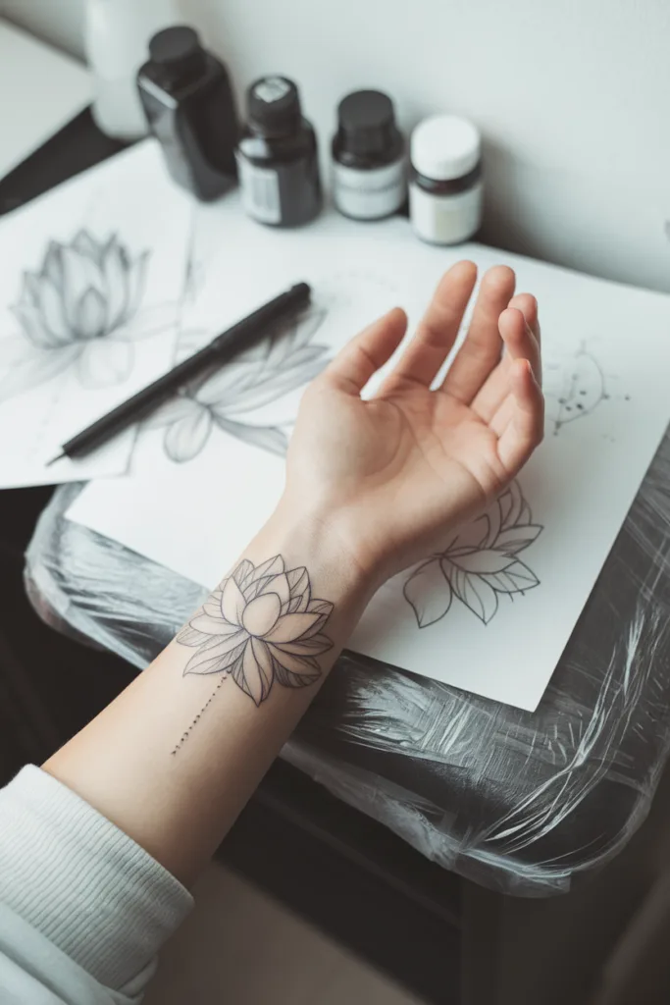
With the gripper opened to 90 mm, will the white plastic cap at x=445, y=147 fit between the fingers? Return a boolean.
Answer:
True
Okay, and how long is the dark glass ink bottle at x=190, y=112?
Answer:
107 mm
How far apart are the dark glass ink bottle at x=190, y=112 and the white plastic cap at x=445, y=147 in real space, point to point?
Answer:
159 mm
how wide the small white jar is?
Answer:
41 mm
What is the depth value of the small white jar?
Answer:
827 mm
